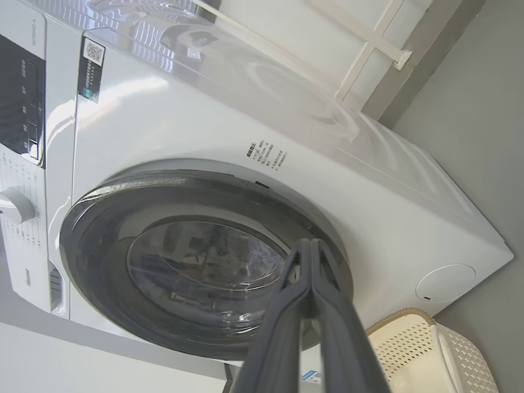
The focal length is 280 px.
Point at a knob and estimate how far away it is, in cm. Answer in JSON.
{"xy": [13, 205], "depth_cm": 36.7}
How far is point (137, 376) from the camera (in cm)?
140.3
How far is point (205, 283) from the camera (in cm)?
54.8
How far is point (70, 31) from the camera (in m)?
0.263
